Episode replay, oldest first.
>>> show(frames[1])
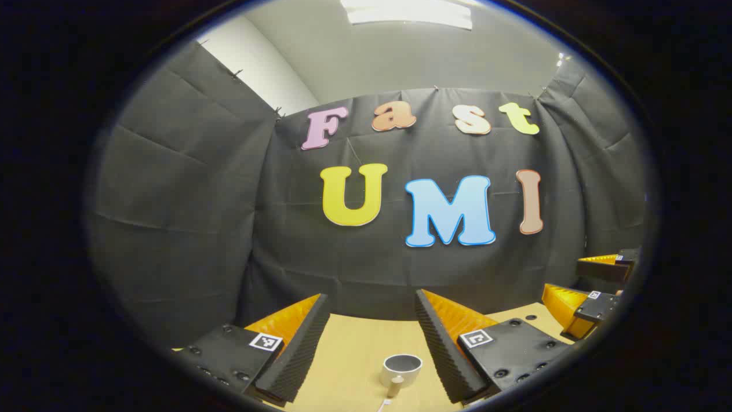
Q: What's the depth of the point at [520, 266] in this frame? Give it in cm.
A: Roughly 54.1 centimeters from the viewpoint.
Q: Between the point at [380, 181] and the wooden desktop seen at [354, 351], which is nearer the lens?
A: Looks like the wooden desktop seen at [354, 351].
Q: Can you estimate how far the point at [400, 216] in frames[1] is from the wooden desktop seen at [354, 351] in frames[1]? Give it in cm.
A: That's roughly 60.3 centimeters.
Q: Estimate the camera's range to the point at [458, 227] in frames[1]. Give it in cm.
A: About 67.9 centimeters from the camera.
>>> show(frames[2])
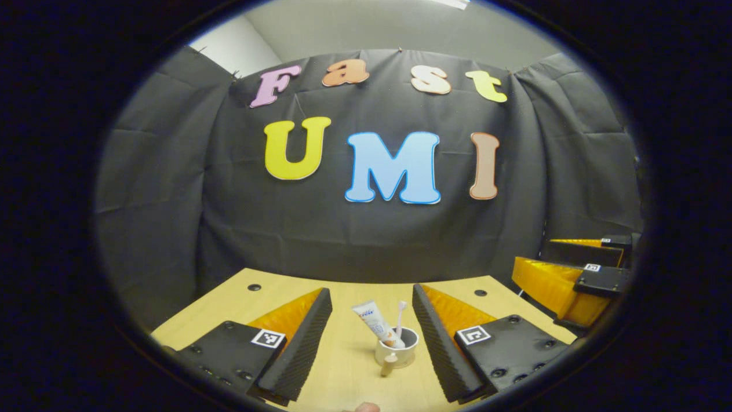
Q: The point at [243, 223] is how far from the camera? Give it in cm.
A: Close to 73.1 centimeters.
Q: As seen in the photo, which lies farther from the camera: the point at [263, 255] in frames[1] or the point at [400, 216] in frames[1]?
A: The point at [263, 255] in frames[1].
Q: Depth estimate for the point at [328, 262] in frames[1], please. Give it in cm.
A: That's 79.3 centimeters.
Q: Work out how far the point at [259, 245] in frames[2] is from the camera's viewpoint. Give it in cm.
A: Roughly 74.6 centimeters from the viewpoint.
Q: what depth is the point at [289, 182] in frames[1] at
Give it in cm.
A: I'd estimate 93.3 centimeters.
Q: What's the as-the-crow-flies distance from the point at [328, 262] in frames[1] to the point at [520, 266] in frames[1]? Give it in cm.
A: About 86.3 centimeters.
